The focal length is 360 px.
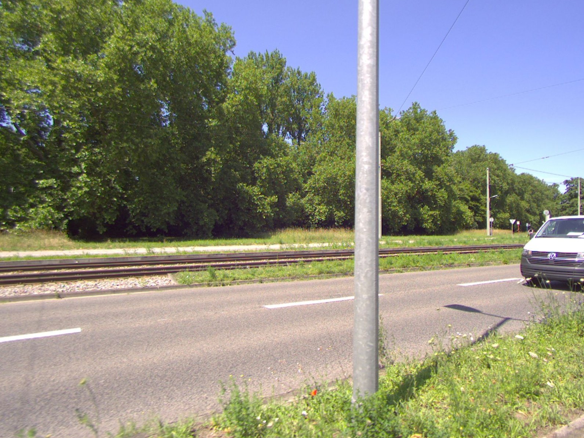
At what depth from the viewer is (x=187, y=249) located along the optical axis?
17.1 meters

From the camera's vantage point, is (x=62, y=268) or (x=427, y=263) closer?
(x=62, y=268)

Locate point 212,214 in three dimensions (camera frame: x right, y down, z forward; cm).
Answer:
(-651, -39, 2961)

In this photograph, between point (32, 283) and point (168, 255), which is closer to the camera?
point (32, 283)

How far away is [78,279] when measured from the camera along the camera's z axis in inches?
374

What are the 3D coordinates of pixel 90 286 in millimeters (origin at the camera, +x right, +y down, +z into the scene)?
(-4718, 1525, 8435)

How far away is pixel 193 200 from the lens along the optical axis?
30499 millimetres

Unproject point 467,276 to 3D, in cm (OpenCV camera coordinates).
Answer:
(534, 167, 1102)

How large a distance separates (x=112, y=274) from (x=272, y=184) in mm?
36950

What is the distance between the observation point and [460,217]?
211 feet

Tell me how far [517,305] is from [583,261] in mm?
4005

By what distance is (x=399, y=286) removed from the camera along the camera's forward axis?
9037 millimetres

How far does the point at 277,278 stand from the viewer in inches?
415

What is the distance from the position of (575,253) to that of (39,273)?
14.9 meters

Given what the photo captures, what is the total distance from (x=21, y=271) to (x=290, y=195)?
4409cm

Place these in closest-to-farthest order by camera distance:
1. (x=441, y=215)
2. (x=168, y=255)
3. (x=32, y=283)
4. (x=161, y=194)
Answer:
(x=32, y=283), (x=168, y=255), (x=161, y=194), (x=441, y=215)

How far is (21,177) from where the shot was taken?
24567 mm

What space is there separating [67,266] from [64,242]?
27.2 ft

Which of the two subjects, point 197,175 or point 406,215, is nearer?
point 197,175

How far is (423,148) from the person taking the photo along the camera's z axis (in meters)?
57.6

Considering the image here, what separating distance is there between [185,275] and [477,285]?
765cm

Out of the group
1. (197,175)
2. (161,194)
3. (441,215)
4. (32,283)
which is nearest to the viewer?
(32,283)

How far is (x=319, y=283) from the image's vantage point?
973cm
